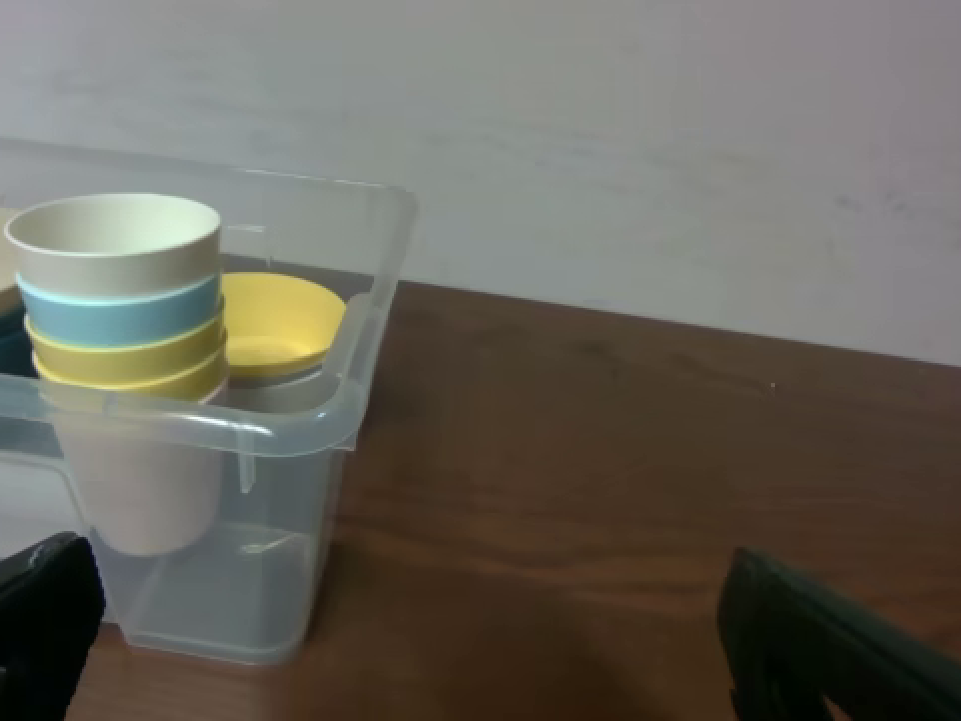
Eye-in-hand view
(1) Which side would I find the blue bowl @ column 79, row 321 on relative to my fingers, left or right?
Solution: Left, no doubt.
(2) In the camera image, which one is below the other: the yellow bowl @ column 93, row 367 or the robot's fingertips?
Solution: The robot's fingertips appear below the yellow bowl @ column 93, row 367 in the camera image.
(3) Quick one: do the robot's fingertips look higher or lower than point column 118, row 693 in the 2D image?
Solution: In the 2D image, the robot's fingertips appear higher than point column 118, row 693.
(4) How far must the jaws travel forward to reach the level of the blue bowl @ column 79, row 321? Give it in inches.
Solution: Approximately 5.0 in.
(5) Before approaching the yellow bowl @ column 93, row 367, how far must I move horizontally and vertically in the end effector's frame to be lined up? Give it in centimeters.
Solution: Aligning the claw with the yellow bowl @ column 93, row 367 in the gripper's own frame takes 10.8 cm to the left and 2.5 cm down.
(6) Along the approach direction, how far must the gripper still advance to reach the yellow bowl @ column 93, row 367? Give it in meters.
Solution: It's 0.131 m.
